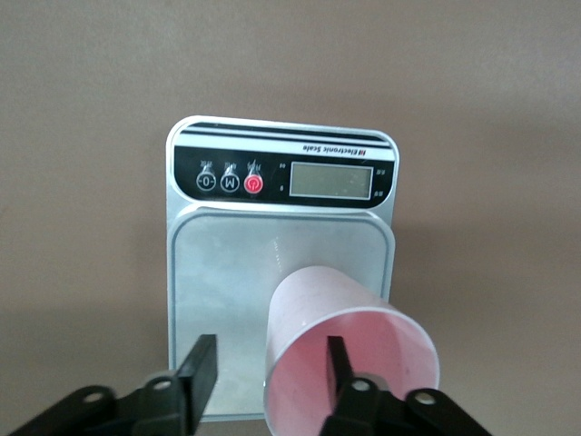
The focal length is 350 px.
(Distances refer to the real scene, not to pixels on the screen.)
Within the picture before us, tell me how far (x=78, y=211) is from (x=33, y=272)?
0.053m

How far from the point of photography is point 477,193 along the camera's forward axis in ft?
0.867

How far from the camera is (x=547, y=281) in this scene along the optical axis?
0.292 metres

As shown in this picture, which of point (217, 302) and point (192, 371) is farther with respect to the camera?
point (217, 302)

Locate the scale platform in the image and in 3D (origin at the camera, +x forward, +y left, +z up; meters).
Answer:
(227, 272), at (0.218, 0.041, -0.032)

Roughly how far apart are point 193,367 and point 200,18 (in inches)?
7.75

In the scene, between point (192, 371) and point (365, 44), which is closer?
point (192, 371)

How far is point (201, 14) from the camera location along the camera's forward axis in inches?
8.34

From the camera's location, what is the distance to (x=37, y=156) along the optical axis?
0.714 feet

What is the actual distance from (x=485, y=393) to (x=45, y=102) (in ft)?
1.324

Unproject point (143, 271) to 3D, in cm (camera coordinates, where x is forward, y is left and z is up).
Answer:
(24.3, 10.4, -3.4)

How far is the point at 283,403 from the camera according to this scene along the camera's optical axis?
0.167 meters

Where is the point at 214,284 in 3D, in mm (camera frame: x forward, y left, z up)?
(219, 49, -39)

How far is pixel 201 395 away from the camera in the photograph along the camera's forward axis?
0.440 feet

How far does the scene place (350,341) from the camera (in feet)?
0.701

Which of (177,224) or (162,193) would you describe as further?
(162,193)

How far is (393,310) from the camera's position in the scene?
151 mm

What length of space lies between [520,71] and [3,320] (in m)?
0.399
